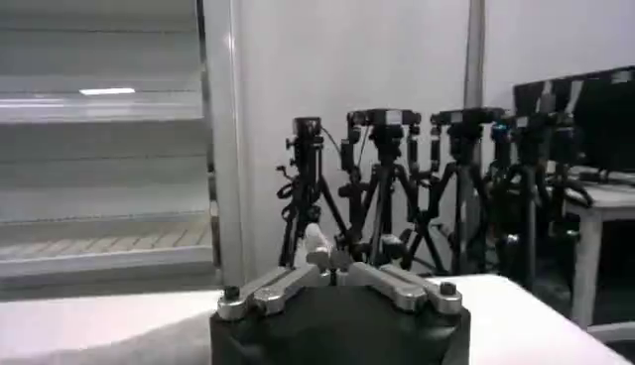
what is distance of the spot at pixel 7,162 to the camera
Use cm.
111.1cm

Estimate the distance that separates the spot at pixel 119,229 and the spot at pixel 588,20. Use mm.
2202mm

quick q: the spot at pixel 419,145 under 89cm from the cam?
no

